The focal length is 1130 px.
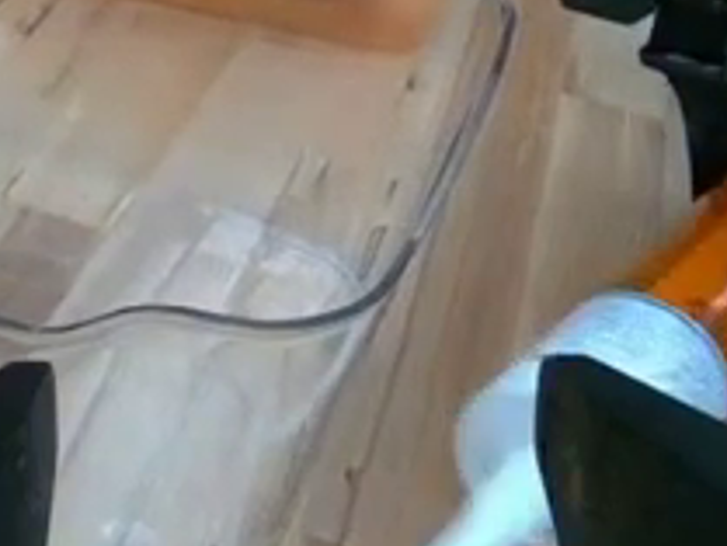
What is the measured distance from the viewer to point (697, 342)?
30.3 cm

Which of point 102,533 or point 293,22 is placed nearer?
point 102,533

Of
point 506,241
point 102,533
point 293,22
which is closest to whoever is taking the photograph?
point 102,533

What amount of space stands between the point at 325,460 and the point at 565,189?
0.579 ft

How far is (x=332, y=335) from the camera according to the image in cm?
35.3

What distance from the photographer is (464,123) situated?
0.463 metres

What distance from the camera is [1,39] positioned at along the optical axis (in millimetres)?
444

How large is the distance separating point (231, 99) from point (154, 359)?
14.8cm

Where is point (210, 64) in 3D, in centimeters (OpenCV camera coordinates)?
(-6.4, -8.7, 46.0)

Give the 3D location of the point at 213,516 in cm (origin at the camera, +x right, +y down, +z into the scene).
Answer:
(-4.0, 6.3, 29.5)

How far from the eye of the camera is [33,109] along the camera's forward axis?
0.411 m

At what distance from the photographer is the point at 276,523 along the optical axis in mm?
298

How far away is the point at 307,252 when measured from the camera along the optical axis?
1.260ft

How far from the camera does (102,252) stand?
361mm

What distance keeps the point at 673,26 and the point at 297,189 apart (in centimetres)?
13.8

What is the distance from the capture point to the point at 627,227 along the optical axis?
0.435 m

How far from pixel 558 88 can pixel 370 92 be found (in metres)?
0.088

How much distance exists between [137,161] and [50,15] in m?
0.109

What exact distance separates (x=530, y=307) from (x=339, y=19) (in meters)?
0.171

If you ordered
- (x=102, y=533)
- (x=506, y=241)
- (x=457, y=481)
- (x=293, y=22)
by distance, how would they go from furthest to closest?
(x=293, y=22)
(x=506, y=241)
(x=457, y=481)
(x=102, y=533)

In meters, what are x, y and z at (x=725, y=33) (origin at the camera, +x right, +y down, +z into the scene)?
(0.115, -0.078, 0.380)
